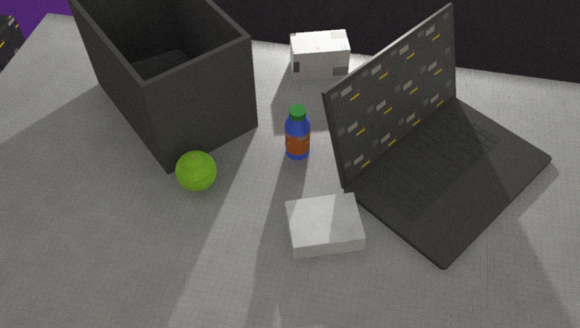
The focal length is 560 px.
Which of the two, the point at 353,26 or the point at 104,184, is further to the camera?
the point at 353,26

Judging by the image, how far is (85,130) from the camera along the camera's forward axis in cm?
109.5

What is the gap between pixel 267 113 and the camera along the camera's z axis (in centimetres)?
111.7

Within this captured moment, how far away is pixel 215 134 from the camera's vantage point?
103.2 cm

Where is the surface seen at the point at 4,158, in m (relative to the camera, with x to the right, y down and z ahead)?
(-0.536, -0.011, 1.053)

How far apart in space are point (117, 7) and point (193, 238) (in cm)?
47.7

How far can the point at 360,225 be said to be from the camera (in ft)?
2.983

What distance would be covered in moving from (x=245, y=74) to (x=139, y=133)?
0.242 meters

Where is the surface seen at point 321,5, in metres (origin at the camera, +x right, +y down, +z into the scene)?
(0.082, -0.419, 1.484)

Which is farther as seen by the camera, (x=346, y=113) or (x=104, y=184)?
(x=104, y=184)

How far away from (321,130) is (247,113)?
0.148 meters

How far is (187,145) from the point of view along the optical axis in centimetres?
100.6

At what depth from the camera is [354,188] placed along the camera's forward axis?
986 millimetres

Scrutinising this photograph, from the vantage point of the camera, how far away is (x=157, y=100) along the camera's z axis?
2.917ft

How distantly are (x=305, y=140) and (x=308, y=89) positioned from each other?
0.621ft

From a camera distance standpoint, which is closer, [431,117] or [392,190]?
[392,190]

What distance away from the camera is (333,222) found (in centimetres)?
91.4
